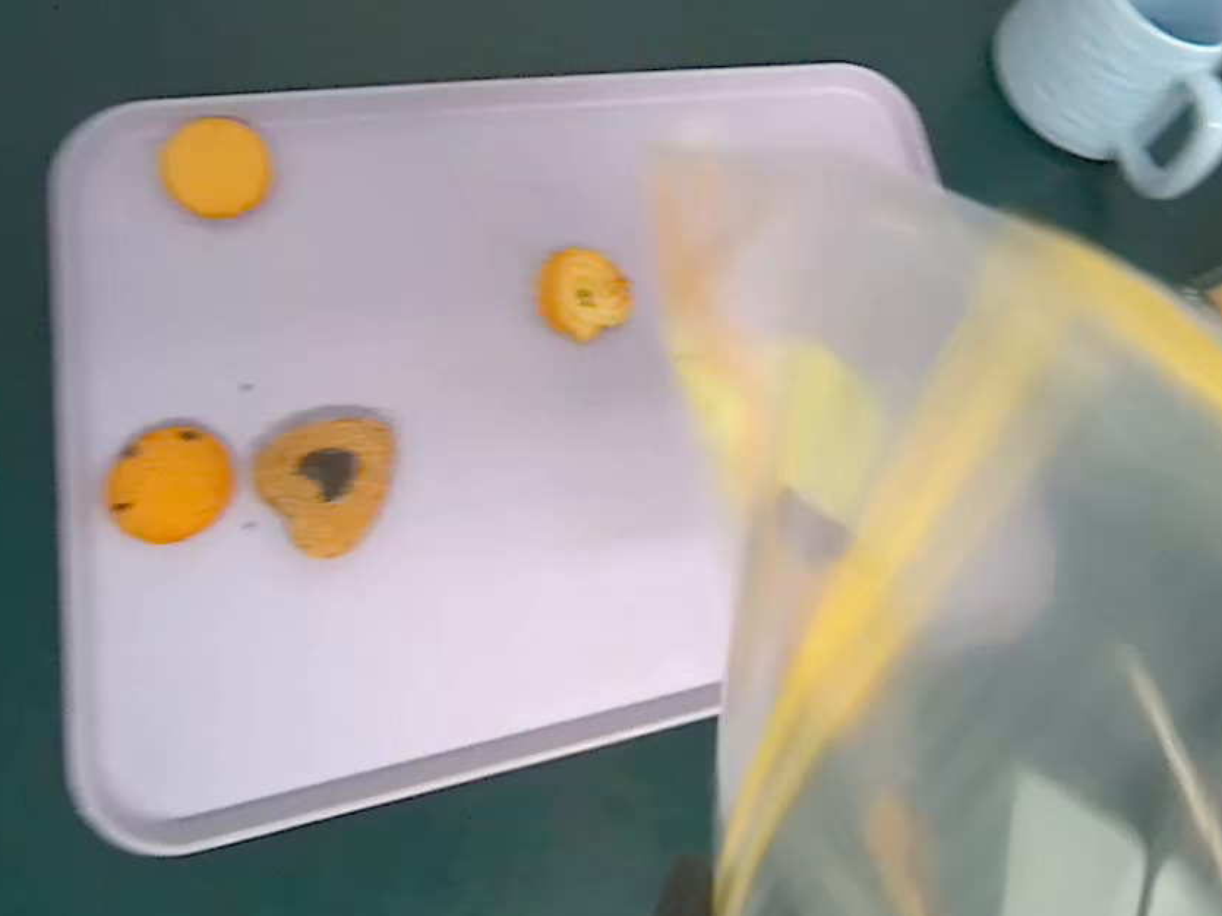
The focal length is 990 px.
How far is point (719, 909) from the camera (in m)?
0.085
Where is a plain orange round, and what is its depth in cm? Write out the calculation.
Position in the image: (214, 166)
Opposite edges: (157, 168), (272, 168)
Size in the image = 272 - 157 = 115 px
True size ≈ 4.4 cm
Depth = focal length * true size / size in the image = 990 * 4.4 / 115 = 37.9 cm
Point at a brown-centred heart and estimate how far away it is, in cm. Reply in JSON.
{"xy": [324, 480], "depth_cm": 36.9}
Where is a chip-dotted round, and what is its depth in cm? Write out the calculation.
Position in the image: (170, 483)
Opposite edges: (129, 444), (210, 524)
Size in the image = sqrt((210 - 129)^2 + (524 - 444)^2) = 114 px
True size ≈ 4.0 cm
Depth = focal length * true size / size in the image = 990 * 4.0 / 114 = 34.7 cm
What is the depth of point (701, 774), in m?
0.375
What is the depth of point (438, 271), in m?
0.418
